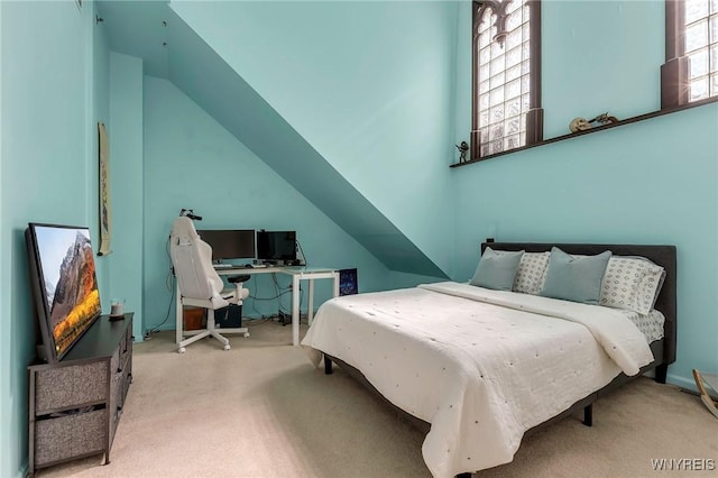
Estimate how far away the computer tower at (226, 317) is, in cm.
389.6
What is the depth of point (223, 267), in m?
3.79
